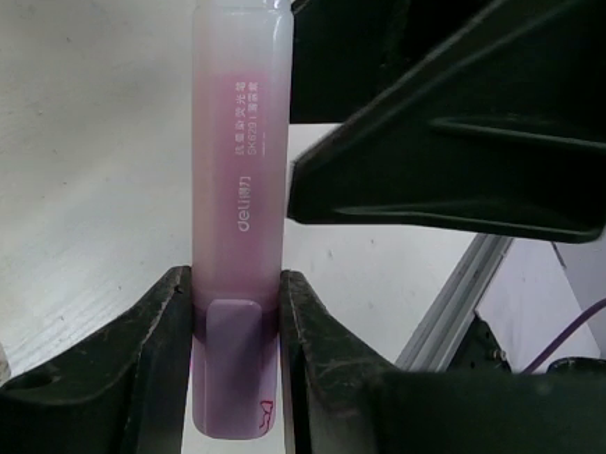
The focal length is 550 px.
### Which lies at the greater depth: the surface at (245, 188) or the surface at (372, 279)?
It would be the surface at (372, 279).

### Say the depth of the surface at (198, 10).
Looks like 125 mm.

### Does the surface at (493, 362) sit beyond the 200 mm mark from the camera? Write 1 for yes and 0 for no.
1

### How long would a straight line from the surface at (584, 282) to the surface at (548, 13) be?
About 638 mm apart.

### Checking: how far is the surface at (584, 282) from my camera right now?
The camera is 673 mm from the surface at (584, 282).

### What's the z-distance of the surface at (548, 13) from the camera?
112 mm, roughly.

